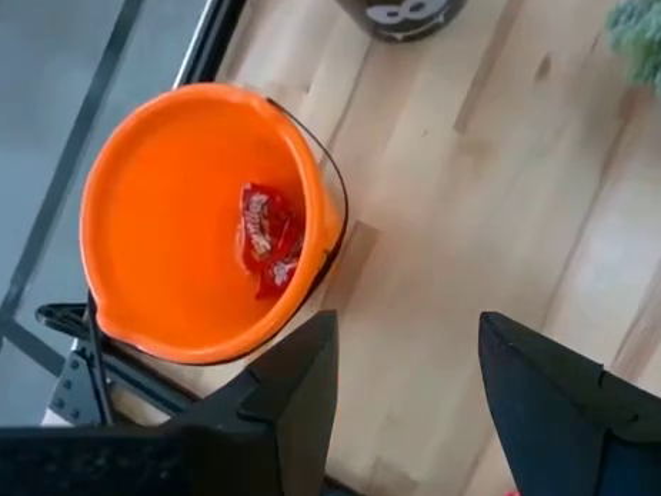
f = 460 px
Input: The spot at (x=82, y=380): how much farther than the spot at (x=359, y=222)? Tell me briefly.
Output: 58 mm, approximately.
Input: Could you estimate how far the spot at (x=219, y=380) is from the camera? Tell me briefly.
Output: 421 mm.
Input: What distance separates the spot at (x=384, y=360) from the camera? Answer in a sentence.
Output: The spot at (x=384, y=360) sits about 371 mm away.
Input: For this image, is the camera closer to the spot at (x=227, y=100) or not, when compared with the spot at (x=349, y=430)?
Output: yes
